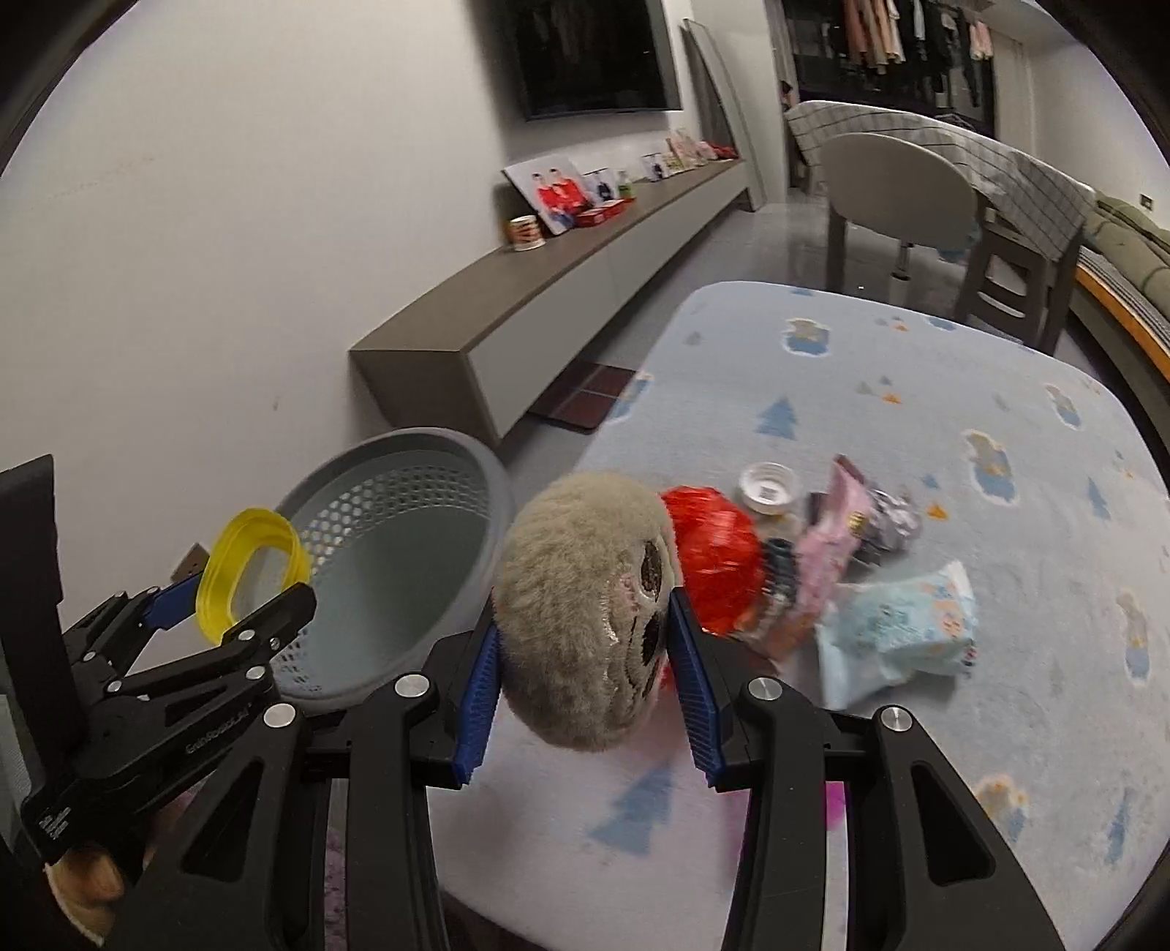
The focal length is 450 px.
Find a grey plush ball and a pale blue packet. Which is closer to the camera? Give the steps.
Grey plush ball: at (586, 576), depth: about 9.3 cm
Pale blue packet: at (879, 635), depth: about 17.9 cm
Compare the depths: 9.3 < 17.9
Closer: grey plush ball
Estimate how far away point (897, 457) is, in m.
0.294
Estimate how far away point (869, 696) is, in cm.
19.1
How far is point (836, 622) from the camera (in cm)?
20.5
